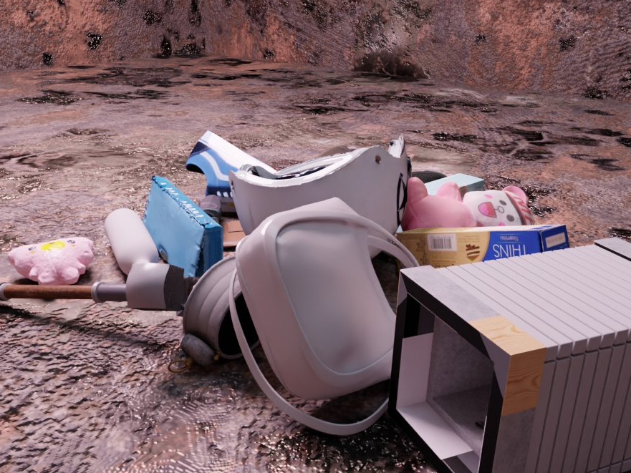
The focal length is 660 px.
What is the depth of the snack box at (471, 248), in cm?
76.2
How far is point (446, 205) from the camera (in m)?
1.024
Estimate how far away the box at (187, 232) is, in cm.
88.3
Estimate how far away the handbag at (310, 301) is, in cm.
65.1
